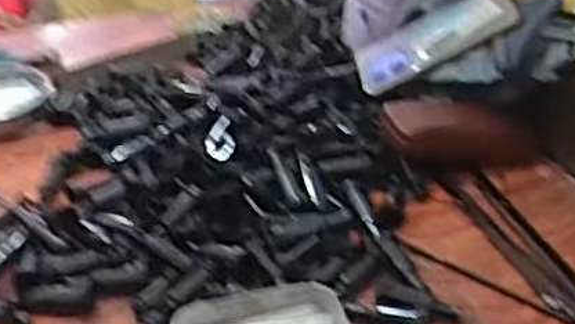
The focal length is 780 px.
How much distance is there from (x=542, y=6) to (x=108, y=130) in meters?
0.43

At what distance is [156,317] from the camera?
0.57 meters

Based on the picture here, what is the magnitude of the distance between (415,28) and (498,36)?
0.10 m

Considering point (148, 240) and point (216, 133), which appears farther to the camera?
point (216, 133)

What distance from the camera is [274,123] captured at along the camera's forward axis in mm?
728

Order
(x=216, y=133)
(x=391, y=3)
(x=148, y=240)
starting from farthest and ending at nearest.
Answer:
(x=391, y=3), (x=216, y=133), (x=148, y=240)

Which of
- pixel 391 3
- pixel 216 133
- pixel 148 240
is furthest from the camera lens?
pixel 391 3

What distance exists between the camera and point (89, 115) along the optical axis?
80.6 cm

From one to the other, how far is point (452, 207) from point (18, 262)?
373 mm

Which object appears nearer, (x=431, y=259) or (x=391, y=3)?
(x=431, y=259)

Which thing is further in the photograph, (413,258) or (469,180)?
(469,180)

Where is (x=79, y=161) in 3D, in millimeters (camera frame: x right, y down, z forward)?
(-202, -1, 747)

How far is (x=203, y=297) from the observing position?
1.886ft

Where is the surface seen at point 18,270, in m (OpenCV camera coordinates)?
(-0.216, 0.087, 0.614)

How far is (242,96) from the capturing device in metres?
0.76

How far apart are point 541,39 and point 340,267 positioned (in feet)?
0.94

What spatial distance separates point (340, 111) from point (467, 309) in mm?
267

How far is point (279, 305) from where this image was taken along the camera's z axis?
1.855 ft

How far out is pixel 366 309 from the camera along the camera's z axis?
1.893 feet

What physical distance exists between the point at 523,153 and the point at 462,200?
0.10m

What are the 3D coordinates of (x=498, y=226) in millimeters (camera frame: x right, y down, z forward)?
(180, 55, 668)

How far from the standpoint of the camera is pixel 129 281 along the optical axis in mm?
610

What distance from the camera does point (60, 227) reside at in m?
0.64
